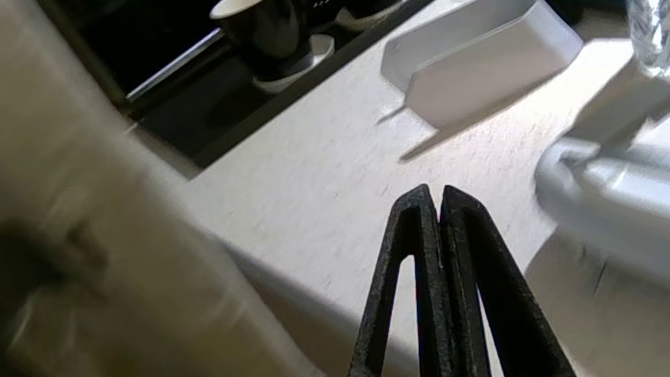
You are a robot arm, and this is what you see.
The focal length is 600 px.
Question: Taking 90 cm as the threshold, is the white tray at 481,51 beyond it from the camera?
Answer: Nope.

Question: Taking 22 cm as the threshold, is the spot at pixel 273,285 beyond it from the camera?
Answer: Yep.

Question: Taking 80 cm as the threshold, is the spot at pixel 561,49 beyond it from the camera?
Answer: Nope.

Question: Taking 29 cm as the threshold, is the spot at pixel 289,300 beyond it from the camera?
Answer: Yep.

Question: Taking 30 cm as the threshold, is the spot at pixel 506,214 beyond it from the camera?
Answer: Yep.

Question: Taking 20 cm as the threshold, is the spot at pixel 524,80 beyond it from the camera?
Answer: Yep.

